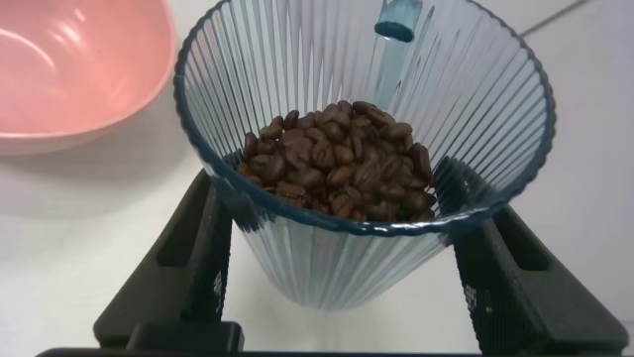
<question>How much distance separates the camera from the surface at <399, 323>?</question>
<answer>Approximately 34.2 centimetres.</answer>
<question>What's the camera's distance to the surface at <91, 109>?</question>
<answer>Roughly 20.0 centimetres from the viewpoint.</answer>
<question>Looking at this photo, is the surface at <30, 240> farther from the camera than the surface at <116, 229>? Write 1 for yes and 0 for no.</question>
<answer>0</answer>
